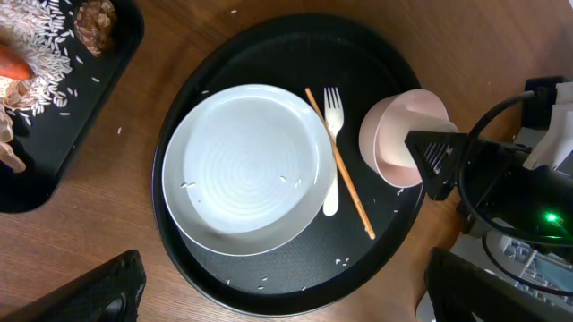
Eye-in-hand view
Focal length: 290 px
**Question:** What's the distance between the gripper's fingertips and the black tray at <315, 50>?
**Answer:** The black tray at <315, 50> lies roughly 28.0 centimetres from the fingertips.

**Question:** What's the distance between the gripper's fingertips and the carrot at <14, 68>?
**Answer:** The carrot at <14, 68> lies roughly 26.2 centimetres from the fingertips.

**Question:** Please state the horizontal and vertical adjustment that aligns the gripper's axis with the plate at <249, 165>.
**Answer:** In gripper coordinates, pointing the fingers straight at the plate at <249, 165> calls for a shift of 4.3 centimetres left and 7.5 centimetres down.

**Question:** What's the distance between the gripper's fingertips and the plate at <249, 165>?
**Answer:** The plate at <249, 165> lies roughly 23.4 centimetres from the fingertips.

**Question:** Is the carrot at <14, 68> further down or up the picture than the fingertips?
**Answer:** The carrot at <14, 68> is further up in the picture.

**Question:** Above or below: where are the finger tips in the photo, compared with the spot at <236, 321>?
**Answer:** The finger tips appear above the spot at <236, 321> in the photo.

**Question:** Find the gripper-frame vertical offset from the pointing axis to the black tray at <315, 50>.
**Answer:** The TCP, moving up or down in the gripper's frame to center on the black tray at <315, 50>, needs to go 4.1 centimetres up.

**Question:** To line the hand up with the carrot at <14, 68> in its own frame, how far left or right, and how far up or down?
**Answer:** To center the carrot at <14, 68> on the tool axis, the gripper moves 20.7 centimetres left and 4.0 centimetres up.

